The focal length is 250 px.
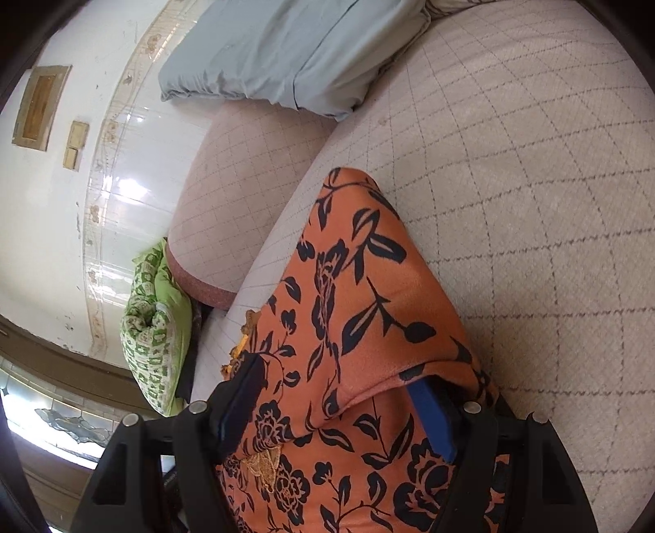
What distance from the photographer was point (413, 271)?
0.109m

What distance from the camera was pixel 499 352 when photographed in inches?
3.80

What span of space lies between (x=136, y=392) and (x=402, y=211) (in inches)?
55.24

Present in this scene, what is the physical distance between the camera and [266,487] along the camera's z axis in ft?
0.649

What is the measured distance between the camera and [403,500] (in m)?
0.094

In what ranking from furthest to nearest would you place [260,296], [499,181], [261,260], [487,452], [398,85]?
[261,260], [260,296], [398,85], [499,181], [487,452]

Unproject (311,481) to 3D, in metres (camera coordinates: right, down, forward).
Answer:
(-0.016, 0.154, 0.158)

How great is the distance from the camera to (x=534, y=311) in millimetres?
85

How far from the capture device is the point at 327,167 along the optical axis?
0.305 meters

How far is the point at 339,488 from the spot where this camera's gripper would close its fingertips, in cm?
10.2

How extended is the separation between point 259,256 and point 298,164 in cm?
18.4

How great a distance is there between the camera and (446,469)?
8.5cm

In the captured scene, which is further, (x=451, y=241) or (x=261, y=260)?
(x=261, y=260)

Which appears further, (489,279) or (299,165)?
(299,165)

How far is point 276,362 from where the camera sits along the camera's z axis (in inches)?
8.89

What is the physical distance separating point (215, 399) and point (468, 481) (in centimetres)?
8.6

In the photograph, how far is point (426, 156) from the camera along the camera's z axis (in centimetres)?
16.1

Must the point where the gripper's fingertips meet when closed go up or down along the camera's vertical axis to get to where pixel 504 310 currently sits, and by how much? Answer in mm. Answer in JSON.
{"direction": "up", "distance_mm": 26}

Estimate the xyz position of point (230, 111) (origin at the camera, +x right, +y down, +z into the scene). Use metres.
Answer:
(-0.187, -0.324, 0.352)

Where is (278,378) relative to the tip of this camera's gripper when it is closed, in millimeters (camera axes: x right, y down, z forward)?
(-49, 45, 85)

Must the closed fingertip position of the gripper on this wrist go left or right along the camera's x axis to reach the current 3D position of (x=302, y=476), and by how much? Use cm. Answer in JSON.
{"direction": "left", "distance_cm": 2.6}

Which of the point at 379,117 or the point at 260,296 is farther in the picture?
the point at 260,296

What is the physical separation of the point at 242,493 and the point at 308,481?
0.173 metres

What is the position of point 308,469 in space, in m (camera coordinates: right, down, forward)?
(-0.019, 0.146, 0.166)

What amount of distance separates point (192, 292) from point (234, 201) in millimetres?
266

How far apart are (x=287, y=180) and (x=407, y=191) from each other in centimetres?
30.3

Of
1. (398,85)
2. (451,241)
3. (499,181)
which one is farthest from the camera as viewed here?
(398,85)
